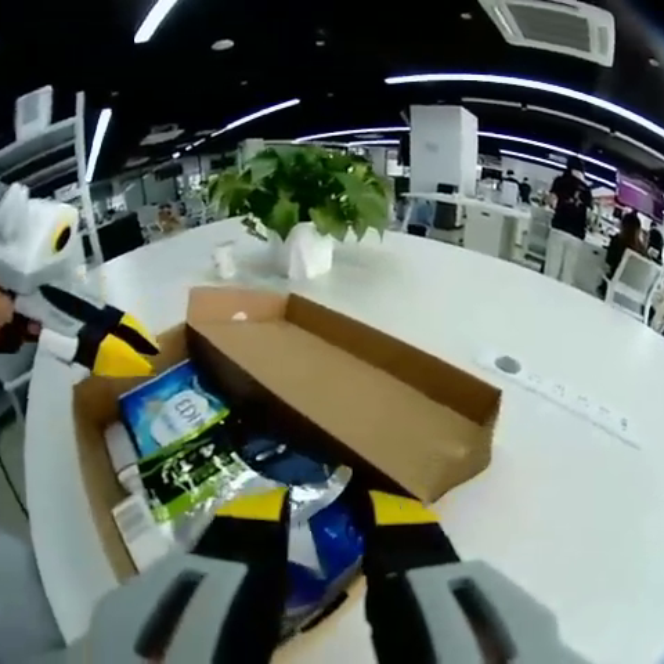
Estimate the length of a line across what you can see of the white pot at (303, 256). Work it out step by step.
True span ≈ 13.7 cm
Edge pixels: (273, 257), (334, 244)
Span in the image = √((334 − 273)² + (257 − 244)²) = 62 px
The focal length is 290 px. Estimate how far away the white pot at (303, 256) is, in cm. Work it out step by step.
Depth = focal length × true span / span in the image = 290 × 13.7 / 62 = 64.1 cm
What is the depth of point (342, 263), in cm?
70.0
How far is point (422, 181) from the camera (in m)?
4.287
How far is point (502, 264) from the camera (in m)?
0.727
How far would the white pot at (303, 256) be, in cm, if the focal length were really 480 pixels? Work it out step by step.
Depth = focal length × true span / span in the image = 480 × 13.7 / 62 = 106.1 cm
